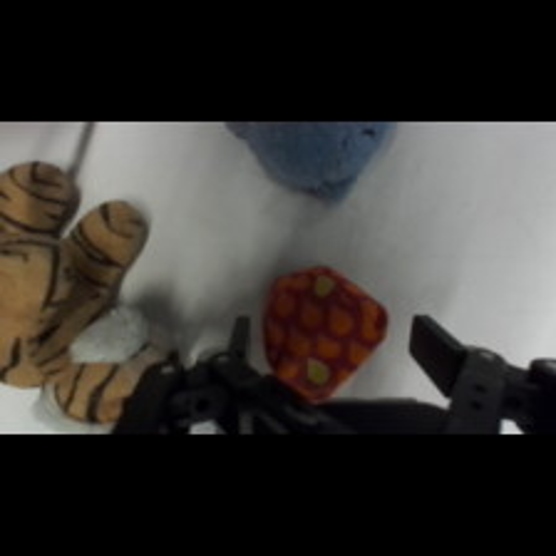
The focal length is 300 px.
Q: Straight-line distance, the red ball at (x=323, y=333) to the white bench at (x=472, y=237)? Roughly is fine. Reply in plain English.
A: The distance separating the red ball at (x=323, y=333) and the white bench at (x=472, y=237) is roughly 5 inches.
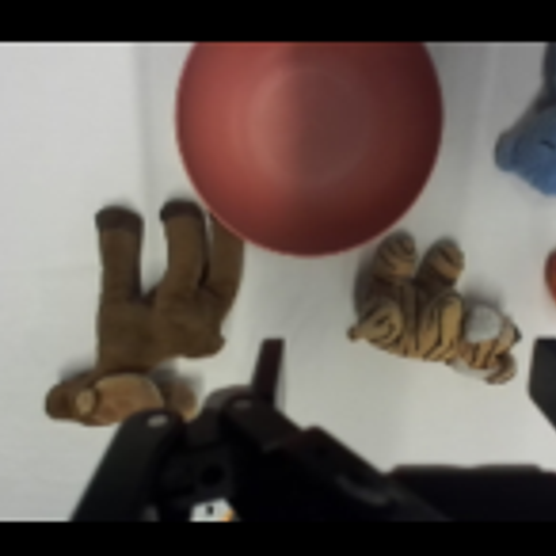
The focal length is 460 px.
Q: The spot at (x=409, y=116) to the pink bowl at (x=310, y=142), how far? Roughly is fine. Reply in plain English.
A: distance from the spot at (x=409, y=116) to the pink bowl at (x=310, y=142) is roughly 3 inches
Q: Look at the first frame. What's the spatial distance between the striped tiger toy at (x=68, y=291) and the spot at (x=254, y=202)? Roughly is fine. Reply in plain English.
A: Going straight from the striped tiger toy at (x=68, y=291) to the spot at (x=254, y=202) covers 4 inches.
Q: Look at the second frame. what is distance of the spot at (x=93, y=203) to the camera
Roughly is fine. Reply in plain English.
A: The spot at (x=93, y=203) lies at roughly 16 inches from the camera.
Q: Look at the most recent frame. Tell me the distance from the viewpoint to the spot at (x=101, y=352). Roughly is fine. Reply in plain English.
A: The z-distance from the camera to the spot at (x=101, y=352) is 16 inches.
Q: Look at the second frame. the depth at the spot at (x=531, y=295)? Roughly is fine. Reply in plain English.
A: The z-distance from the camera to the spot at (x=531, y=295) is 15 inches.
